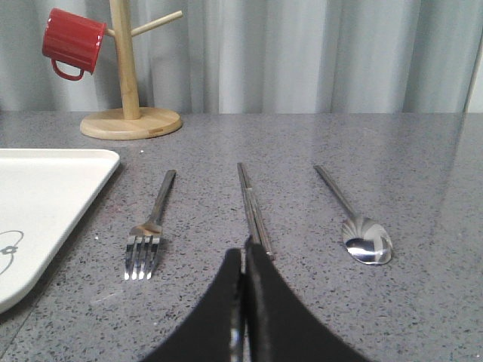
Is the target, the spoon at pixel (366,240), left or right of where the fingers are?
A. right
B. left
A.
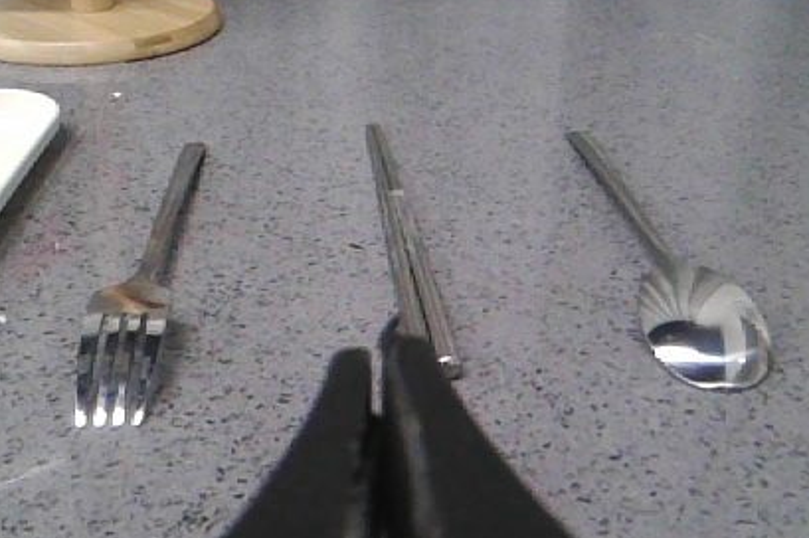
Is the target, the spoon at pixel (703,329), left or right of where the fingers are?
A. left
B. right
B.
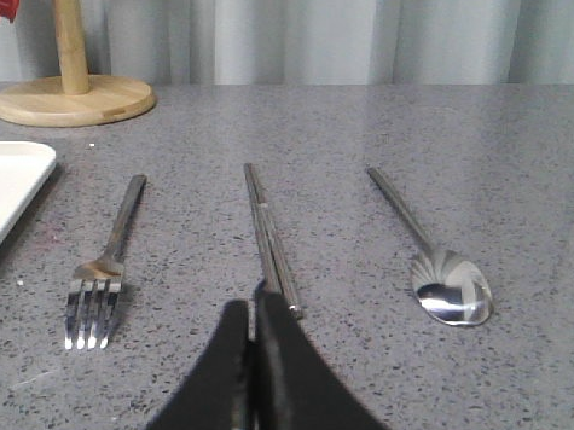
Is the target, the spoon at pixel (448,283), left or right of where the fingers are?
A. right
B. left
A.
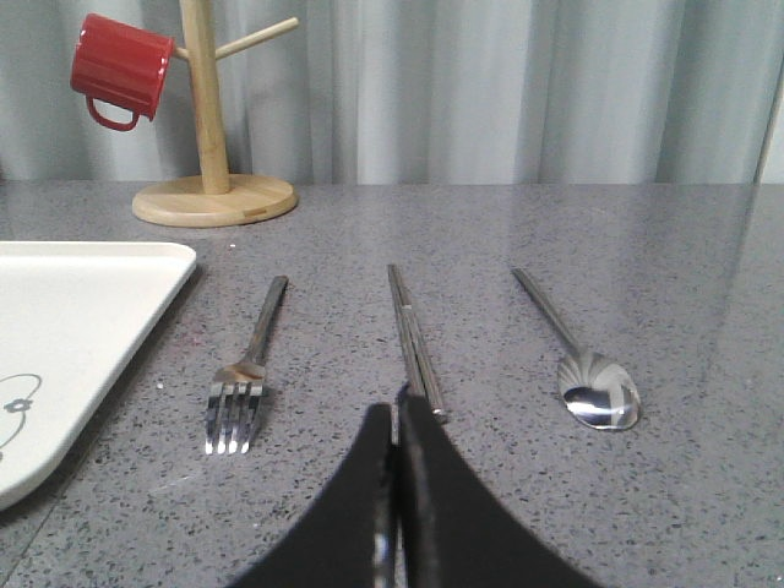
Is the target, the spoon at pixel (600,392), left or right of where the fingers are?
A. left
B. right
B.
